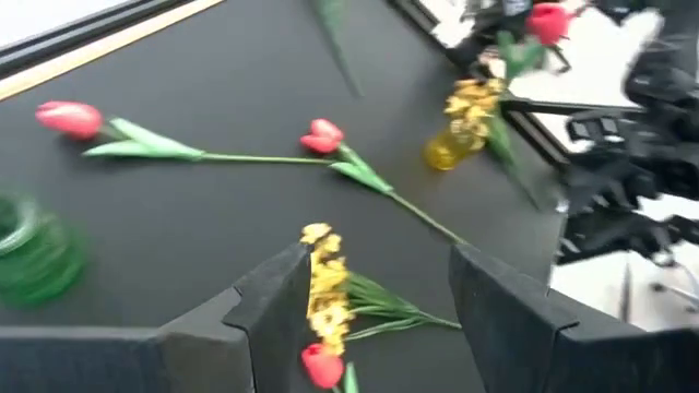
Swinging the camera left or right would put the red tulip at pixel <73, 118> farther from the centre of view. Which is it? Answer: right
Which of the red tulip at pixel <73, 118> or the thin green stem at pixel <214, 157> does not have the other one to its left, from the camera's view? Answer: the red tulip
